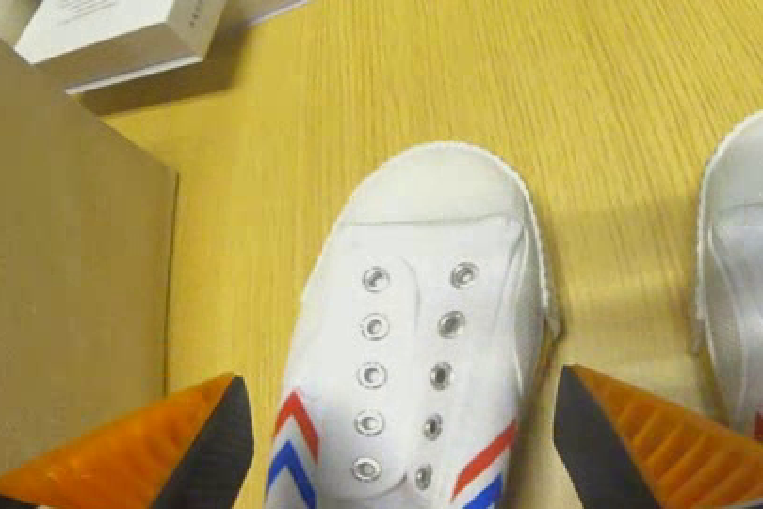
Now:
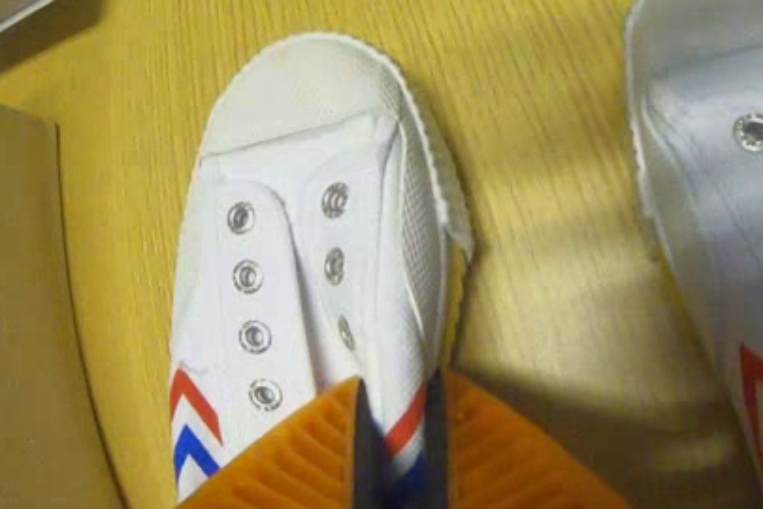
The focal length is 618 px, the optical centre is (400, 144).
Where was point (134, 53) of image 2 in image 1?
[264, 123]
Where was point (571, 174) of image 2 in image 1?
[640, 282]
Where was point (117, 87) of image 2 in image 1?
[244, 151]
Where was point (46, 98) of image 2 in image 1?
[171, 147]
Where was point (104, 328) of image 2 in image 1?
[191, 359]
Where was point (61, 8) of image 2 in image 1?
[200, 68]
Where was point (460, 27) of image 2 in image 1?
[564, 150]
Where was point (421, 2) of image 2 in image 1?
[533, 124]
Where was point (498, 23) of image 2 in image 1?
[595, 151]
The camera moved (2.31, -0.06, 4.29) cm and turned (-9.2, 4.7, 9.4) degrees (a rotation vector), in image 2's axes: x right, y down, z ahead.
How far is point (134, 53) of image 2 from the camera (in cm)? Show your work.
Same point in image 1: (264, 123)
Lens distortion: too large to triangulate
Depth ≈ 28.4 cm
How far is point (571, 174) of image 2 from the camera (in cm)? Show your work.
Same point in image 1: (640, 282)
Lens distortion: too large to triangulate
Depth ≈ 18.2 cm
